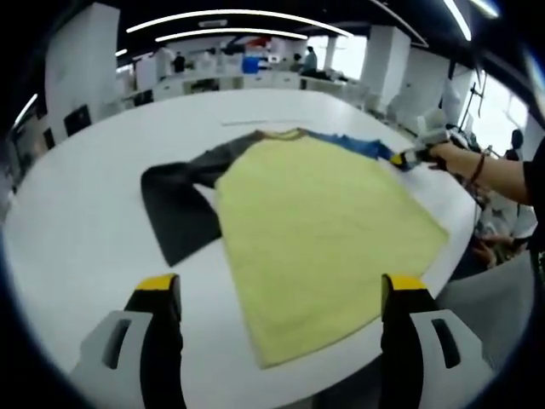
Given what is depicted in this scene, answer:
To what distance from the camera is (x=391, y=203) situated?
0.940ft

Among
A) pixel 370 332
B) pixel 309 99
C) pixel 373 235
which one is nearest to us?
pixel 370 332

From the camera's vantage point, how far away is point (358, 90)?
79.61 inches

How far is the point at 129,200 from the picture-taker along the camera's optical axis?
23.7 centimetres

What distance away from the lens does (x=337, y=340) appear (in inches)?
5.20

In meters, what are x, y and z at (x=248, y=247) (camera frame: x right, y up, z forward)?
(-0.036, -0.052, 0.204)

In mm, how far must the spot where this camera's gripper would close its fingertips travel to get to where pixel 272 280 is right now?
62

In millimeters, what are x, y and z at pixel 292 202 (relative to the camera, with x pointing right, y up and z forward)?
(19, 0, 263)

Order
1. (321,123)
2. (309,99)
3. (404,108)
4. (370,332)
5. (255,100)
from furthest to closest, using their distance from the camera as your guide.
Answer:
(404,108) → (309,99) → (255,100) → (321,123) → (370,332)

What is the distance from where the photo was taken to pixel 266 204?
0.840 ft

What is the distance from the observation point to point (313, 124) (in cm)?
52.2

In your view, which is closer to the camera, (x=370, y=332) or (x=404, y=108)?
(x=370, y=332)

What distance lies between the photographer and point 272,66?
369.2cm

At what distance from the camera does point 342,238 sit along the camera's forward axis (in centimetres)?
22.3

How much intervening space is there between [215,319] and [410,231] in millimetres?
305

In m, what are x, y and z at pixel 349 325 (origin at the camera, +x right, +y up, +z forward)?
(0.071, -0.124, 0.143)

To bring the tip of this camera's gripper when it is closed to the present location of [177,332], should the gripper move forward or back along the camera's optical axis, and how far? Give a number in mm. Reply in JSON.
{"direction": "back", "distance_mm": 65}

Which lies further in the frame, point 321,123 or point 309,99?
point 309,99

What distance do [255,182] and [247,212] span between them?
0.065 m

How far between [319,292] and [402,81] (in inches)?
184.16

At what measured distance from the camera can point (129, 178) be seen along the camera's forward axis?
27.8 centimetres

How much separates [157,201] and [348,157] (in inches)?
15.27

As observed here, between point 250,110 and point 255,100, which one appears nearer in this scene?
point 250,110

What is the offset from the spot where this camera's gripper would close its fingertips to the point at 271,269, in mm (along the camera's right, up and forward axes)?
(-6, -22, 62)

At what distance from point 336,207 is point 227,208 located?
0.159 metres

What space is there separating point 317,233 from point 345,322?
0.116m

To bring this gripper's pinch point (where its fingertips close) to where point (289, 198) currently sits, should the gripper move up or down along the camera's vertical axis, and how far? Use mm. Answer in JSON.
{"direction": "up", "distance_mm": 55}
